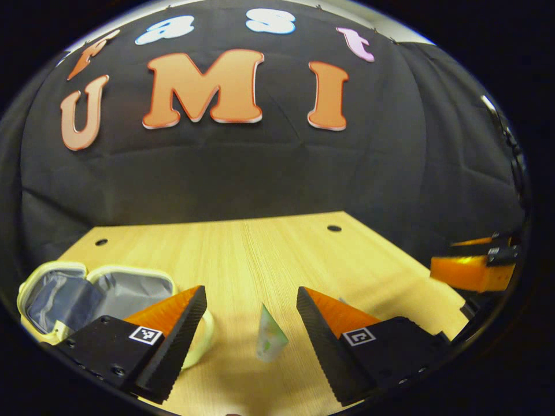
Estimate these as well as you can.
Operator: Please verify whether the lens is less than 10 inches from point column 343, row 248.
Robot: No.
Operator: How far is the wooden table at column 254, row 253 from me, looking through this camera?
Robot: Approx. 18.6 inches.
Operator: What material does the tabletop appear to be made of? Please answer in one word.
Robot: Wood
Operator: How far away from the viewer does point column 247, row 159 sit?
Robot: Approx. 22.3 inches.
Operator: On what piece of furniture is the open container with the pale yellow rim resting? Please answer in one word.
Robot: Table
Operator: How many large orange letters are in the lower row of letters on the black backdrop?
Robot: There are three large orange letters in the lower row.
